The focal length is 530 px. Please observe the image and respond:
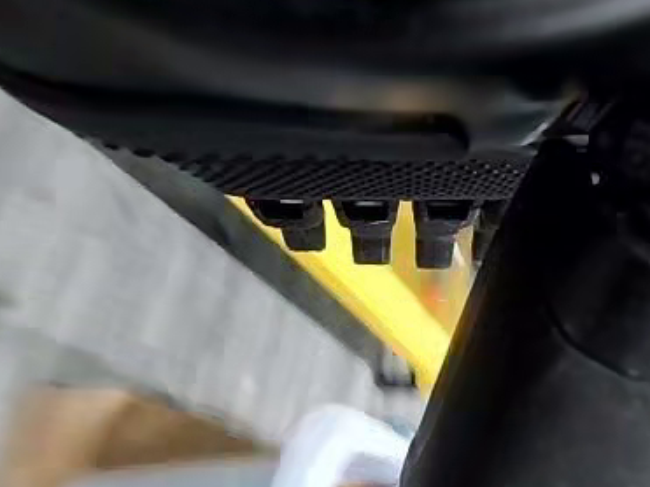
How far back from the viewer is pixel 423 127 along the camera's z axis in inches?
2.56

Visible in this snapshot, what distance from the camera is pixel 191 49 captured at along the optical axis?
61 mm

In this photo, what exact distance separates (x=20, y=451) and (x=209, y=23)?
677 millimetres

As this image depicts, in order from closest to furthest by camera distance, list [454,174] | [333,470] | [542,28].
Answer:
[542,28], [454,174], [333,470]

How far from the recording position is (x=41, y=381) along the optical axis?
645 mm

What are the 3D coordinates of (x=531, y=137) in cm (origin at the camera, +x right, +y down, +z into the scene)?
(2.5, -1.3, 6.3)

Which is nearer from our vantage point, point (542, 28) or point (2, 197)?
point (542, 28)

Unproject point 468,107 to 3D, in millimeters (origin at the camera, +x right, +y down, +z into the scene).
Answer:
(17, -16, 61)

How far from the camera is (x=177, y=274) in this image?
32.30 inches

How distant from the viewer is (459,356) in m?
0.077

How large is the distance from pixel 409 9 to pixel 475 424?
5.4cm

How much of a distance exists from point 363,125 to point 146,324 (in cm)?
75.4

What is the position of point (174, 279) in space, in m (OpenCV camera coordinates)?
(-0.213, 0.055, 0.816)

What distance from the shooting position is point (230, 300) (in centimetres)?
89.2

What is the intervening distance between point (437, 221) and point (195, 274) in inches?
29.22

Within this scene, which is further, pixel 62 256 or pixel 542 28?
pixel 62 256

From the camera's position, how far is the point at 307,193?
0.104m

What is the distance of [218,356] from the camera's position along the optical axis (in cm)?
85.3

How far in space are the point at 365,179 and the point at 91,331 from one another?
68.5 cm

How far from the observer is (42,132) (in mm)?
704

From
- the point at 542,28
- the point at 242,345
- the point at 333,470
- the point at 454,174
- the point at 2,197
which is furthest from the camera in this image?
the point at 242,345
